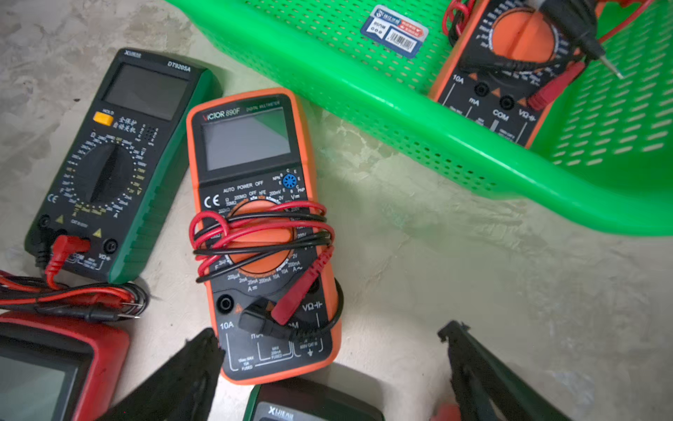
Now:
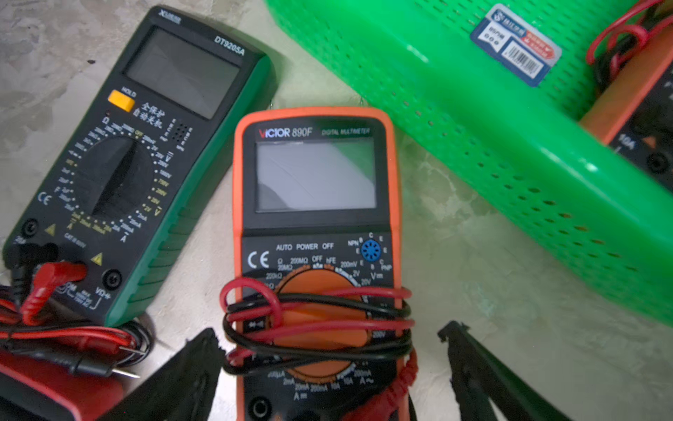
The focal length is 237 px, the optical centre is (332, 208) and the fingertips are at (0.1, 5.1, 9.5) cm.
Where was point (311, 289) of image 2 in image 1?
[250, 212]
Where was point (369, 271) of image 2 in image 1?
[290, 194]
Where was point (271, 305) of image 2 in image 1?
[222, 224]
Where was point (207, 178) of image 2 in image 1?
[174, 163]
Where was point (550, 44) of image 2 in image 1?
[419, 26]
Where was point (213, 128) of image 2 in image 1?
[174, 126]
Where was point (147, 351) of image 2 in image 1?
[145, 304]
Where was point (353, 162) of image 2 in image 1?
[270, 126]
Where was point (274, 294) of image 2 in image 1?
[224, 218]
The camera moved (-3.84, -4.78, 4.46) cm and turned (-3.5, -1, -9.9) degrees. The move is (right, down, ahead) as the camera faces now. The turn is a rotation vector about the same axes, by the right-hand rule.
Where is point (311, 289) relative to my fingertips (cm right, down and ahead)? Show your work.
Match in image 1: (250, 212)
Lens distortion: small
Corrected for the turn = (250, 212) rotated by (3.5, 1, 9.9) degrees = (256, 184)
Parallax in y = 184 - 289 = -105 px
Pixels from centre = 184 - 208 = -24 px
Depth = (focal length * move down - pixels from centre * move ahead) / parallax = (237 * (-4.78) - (-24) * 4.46) / (-105) = (-1132.86 - (-107.04)) / (-105) = -1025.82 / (-105) = 9.8 cm
Right of the camera: about -0.8 cm
Down from the camera: about 3.1 cm
Offset = (right, down, depth) - fingertips = (-0.8, 3.1, 9.8) - (0.1, 5.1, 9.5) = (-0.9, -2.0, 0.3) cm
Between the fingers? maybe
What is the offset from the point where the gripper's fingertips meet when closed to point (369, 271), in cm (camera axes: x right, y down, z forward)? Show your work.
Match in image 1: (290, 194)
Lens distortion: small
Corrected for the turn = (290, 194) rotated by (3.5, 1, 9.9) degrees = (298, 173)
Parallax in y = 173 - 271 = -98 px
Pixels from centre = 173 - 208 = -35 px
Depth = (focal length * move down - pixels from centre * move ahead) / parallax = (237 * (-4.78) - (-35) * 4.46) / (-98) = (-1132.86 - (-156.1)) / (-98) = -976.76 / (-98) = 10.0 cm
Right of the camera: about 1.6 cm
Down from the camera: about 2.5 cm
Offset = (right, down, depth) - fingertips = (1.6, 2.5, 10.0) - (0.1, 5.1, 9.5) = (1.5, -2.6, 0.5) cm
Between the fingers? no
